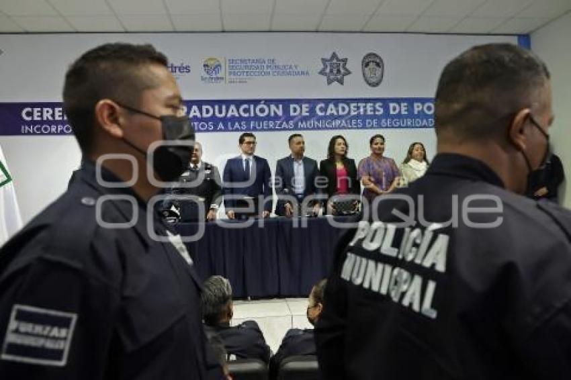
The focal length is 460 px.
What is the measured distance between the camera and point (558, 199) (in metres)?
6.93

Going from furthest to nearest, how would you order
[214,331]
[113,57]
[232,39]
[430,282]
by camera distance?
1. [232,39]
2. [214,331]
3. [113,57]
4. [430,282]

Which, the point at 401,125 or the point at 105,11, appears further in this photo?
the point at 401,125

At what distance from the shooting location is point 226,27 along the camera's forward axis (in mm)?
6664

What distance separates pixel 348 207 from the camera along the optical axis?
5262 millimetres

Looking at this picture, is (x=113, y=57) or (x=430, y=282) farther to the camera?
(x=113, y=57)

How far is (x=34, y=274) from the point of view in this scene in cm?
73

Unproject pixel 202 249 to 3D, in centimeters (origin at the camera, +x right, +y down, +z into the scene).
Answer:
(-87, 63, 482)

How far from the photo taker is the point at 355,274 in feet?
3.28

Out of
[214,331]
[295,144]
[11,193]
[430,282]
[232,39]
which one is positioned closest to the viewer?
[430,282]

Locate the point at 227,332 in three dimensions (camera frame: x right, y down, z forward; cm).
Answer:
(-26, 64, 207)

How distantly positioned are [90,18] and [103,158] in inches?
237

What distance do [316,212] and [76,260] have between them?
455cm

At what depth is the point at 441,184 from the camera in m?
0.87

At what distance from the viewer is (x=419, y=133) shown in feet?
23.5

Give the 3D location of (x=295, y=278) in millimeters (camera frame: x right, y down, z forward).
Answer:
(105, 963, 4957)

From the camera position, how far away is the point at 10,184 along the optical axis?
9.21 feet

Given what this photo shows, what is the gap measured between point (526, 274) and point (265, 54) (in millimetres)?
6656

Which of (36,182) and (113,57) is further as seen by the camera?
(36,182)

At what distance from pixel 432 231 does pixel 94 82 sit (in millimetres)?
762

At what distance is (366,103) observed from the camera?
710 cm

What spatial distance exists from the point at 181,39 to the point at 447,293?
6.75 metres

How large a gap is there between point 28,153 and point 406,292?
7.03m
